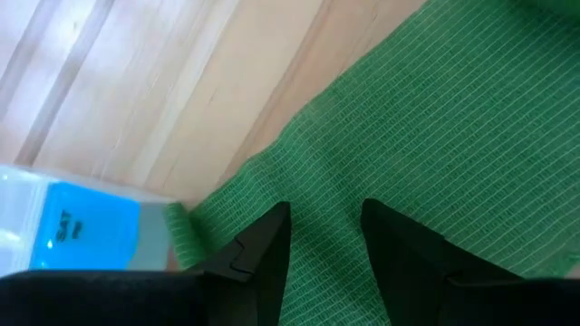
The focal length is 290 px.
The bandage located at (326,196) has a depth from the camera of 111 millimeters.
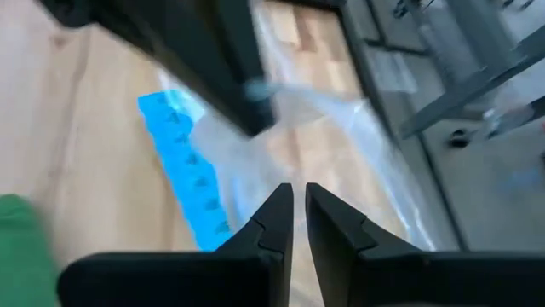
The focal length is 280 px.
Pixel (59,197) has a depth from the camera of 268 millimeters.
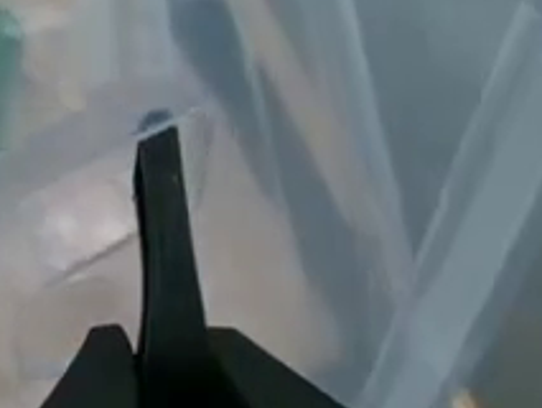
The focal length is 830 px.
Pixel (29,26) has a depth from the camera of 348 millimeters.
